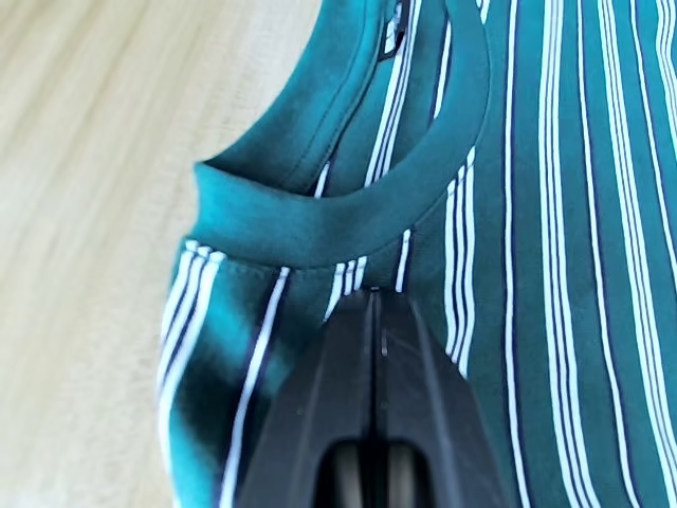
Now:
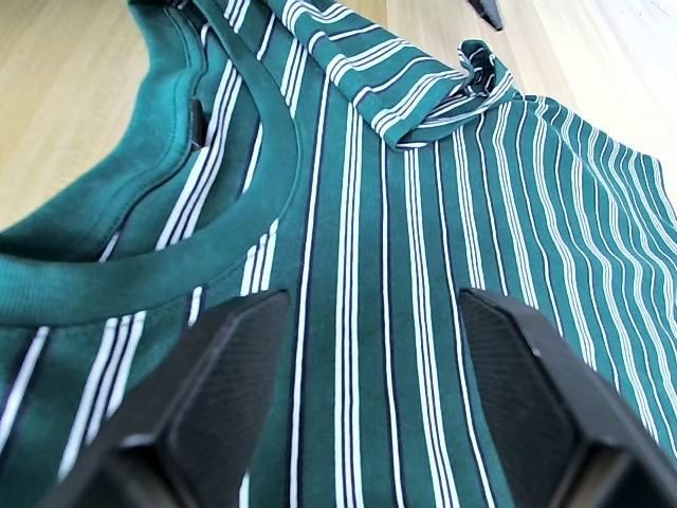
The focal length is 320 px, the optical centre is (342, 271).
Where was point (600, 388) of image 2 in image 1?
on the gripper
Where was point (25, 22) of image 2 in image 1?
out of view
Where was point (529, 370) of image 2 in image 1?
on the gripper
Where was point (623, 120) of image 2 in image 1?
out of view
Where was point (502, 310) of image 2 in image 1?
on the gripper
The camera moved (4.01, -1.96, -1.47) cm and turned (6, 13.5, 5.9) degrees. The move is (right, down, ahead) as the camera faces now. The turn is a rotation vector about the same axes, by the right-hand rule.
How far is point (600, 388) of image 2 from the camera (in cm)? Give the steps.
Match in image 1: it moves with the camera, so can't triangulate
Depth by eye ≈ 5.6 cm
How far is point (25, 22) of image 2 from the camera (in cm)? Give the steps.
Match in image 1: out of view, so can't triangulate
Depth by eye ≈ 13.9 cm
